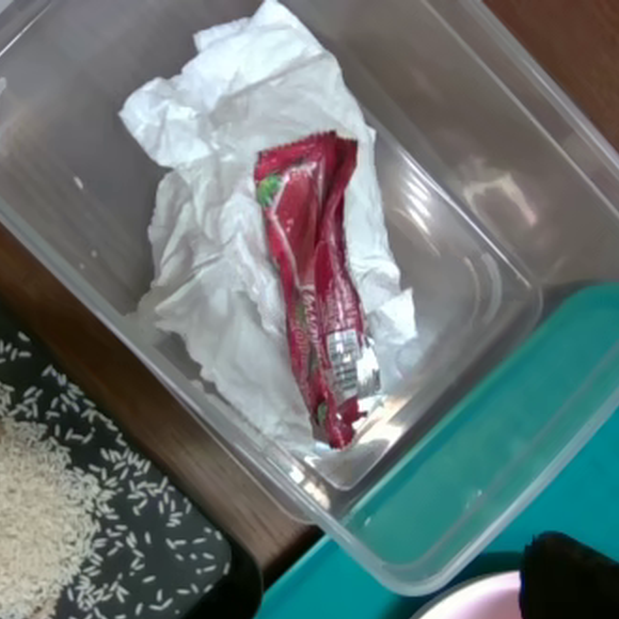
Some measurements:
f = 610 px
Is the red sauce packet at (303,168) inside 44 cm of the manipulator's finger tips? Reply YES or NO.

YES

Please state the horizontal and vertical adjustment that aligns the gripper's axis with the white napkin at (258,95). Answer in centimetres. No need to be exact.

Shift 1 cm to the right and 5 cm up.

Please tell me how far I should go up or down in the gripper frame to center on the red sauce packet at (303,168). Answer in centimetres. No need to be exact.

It's 2 cm up.

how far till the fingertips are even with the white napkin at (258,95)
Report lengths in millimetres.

Roughly 240 mm.

